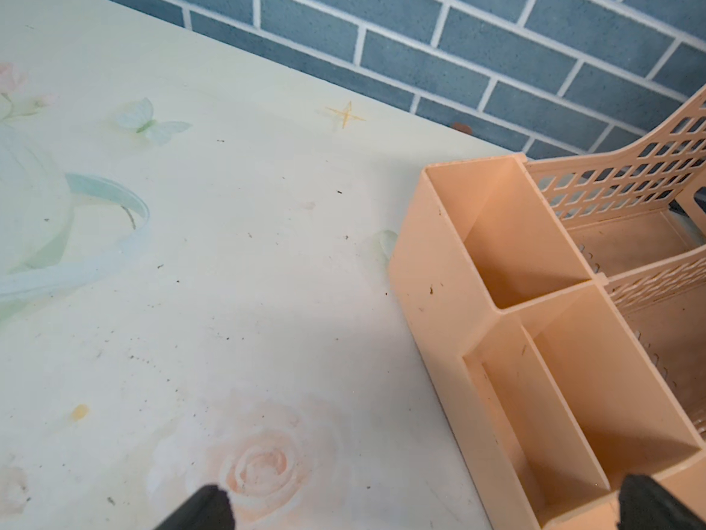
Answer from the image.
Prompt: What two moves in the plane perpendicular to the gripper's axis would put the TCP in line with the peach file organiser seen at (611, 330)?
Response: Right by 0.092 m, down by 0.028 m.

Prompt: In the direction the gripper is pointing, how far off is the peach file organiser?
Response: 0.100 m.

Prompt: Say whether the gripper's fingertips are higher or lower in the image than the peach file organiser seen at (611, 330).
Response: Lower.

